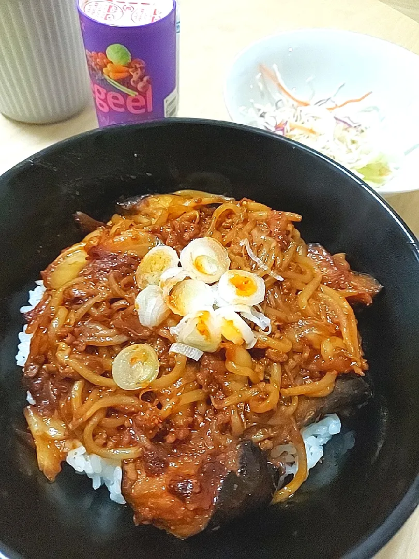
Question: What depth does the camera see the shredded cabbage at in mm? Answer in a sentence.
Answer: That's 445 mm.

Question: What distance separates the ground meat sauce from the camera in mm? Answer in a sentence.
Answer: It's roughly 316 mm from the lens.

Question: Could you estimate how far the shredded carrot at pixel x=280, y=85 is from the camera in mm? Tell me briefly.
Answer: Approximately 461 mm.

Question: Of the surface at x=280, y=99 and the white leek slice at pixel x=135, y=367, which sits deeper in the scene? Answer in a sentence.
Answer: It would be the surface at x=280, y=99.

